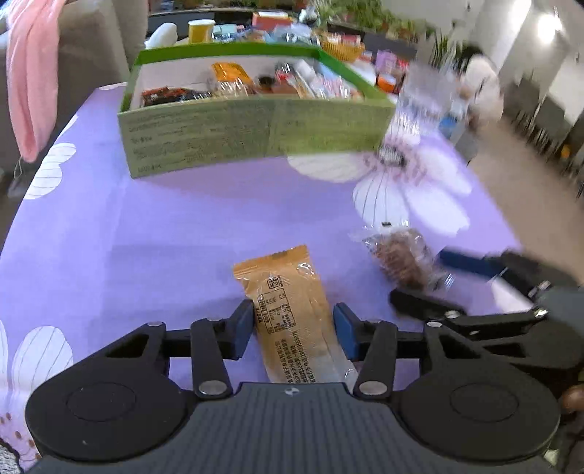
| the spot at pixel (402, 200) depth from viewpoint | 26.4 cm |
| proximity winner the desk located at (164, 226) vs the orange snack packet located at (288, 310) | the orange snack packet |
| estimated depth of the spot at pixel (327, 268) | 19.8 cm |
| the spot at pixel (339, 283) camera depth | 19.3 cm |
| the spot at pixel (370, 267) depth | 20.6 cm |
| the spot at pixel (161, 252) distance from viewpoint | 17.9 cm |
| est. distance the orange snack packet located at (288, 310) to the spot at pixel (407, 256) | 9.1 cm |
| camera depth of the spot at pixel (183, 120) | 18.9 cm |
